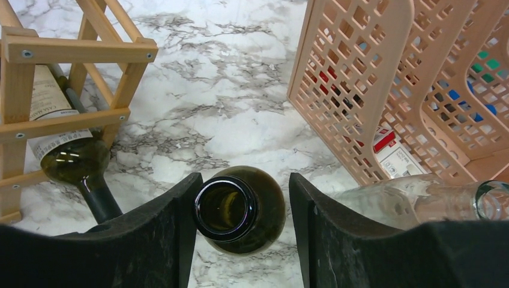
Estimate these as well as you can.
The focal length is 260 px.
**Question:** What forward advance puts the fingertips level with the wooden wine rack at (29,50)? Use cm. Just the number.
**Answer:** 10.2

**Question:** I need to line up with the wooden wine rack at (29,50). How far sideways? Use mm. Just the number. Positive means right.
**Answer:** -169

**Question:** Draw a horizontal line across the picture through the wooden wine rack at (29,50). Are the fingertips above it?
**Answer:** no

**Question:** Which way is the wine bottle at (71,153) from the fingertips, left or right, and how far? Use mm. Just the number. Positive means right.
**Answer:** -213

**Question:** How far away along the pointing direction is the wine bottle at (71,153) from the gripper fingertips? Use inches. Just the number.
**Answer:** 4.3

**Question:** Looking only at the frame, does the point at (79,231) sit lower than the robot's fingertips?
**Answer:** yes

